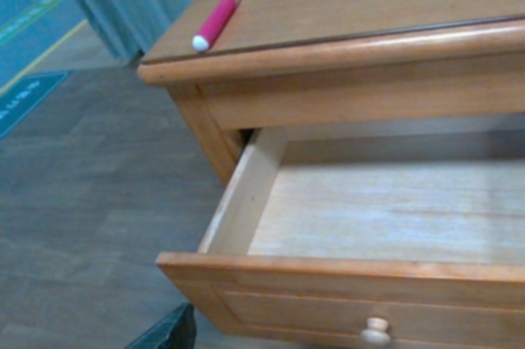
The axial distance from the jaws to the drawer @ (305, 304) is 8 in.
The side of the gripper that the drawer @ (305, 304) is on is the left.
